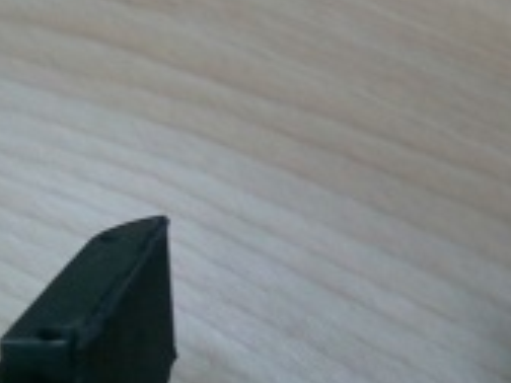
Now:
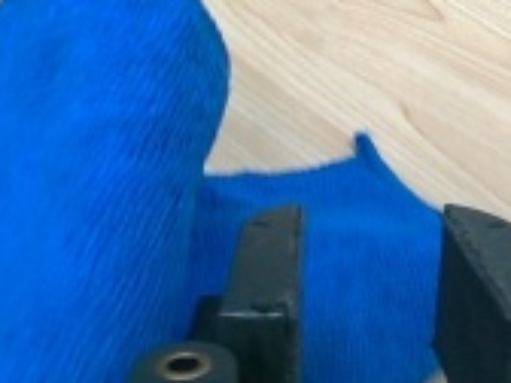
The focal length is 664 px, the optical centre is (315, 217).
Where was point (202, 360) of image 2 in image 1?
on the gripper
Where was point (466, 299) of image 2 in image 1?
on the gripper
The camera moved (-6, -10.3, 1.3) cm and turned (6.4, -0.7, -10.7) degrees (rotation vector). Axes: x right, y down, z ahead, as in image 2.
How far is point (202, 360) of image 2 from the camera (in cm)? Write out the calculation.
Same point in image 1: it moves with the camera, so can't triangulate
Depth ≈ 6.9 cm
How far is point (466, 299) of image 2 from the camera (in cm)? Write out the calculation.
Same point in image 1: it moves with the camera, so can't triangulate
Depth ≈ 8.7 cm
